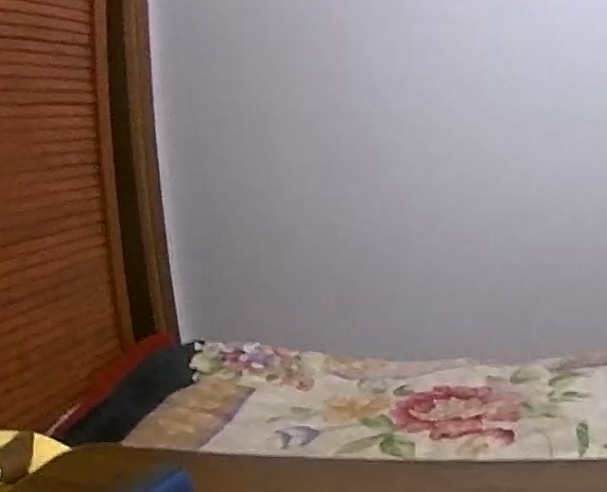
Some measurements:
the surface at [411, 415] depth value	1.316 meters
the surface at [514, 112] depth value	2.167 meters
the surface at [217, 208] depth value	2.603 meters
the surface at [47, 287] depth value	1.334 meters
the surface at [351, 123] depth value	2.367 meters
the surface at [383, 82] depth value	2.309 meters
